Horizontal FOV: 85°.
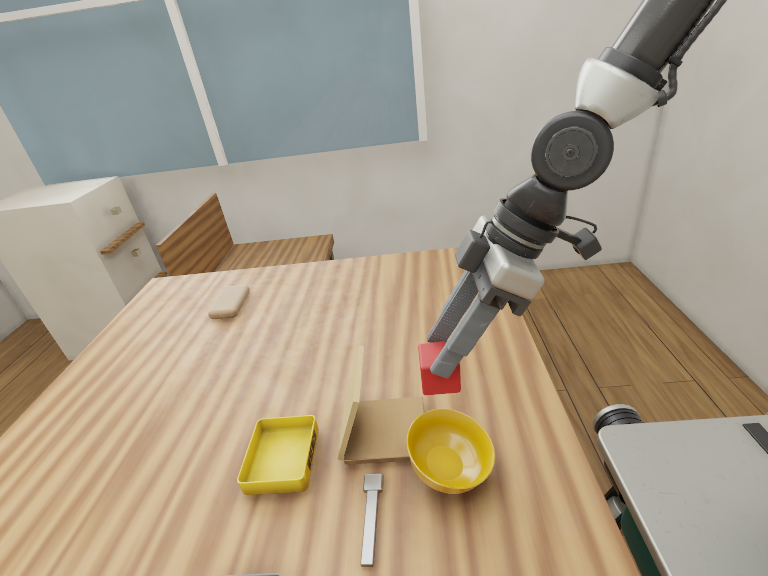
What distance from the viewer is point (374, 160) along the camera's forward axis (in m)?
2.28

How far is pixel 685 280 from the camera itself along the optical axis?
2071 mm

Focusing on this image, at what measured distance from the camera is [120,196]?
2243 millimetres

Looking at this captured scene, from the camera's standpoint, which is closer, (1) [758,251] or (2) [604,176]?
(1) [758,251]

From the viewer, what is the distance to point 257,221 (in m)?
2.48

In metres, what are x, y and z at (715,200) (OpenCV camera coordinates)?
(1.438, -0.380, 1.817)

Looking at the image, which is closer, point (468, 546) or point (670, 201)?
point (468, 546)

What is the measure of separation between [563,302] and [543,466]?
5.960 ft

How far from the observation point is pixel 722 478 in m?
0.66

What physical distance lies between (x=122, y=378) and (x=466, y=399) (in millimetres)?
784

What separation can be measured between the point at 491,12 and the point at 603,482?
2.00 m

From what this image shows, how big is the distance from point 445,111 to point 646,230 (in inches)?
52.24

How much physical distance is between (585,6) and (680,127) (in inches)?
28.45

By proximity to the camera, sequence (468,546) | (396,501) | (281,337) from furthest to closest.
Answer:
1. (281,337)
2. (396,501)
3. (468,546)

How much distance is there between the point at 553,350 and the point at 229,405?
63.05 inches

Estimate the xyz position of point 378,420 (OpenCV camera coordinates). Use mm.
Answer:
(-10, 240, 758)

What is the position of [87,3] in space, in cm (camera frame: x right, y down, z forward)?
(-126.5, -121.4, 178.8)

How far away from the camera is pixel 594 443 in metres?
1.55

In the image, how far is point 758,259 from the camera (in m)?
1.62

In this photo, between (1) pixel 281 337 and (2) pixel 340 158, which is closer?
(1) pixel 281 337

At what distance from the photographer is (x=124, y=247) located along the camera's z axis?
2236 millimetres

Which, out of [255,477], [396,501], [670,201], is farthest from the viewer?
[670,201]

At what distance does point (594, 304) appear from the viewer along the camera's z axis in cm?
225.8
